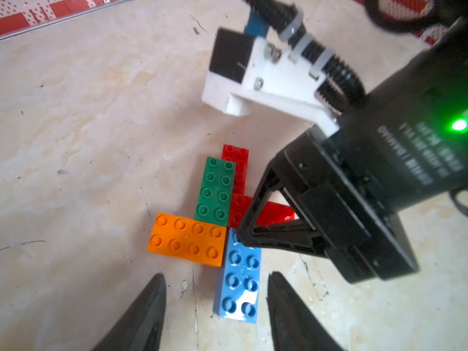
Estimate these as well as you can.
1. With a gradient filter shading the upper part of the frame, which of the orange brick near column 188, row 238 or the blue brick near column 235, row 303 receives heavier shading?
the orange brick
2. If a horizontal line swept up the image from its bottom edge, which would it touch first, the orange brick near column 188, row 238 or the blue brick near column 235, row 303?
the blue brick
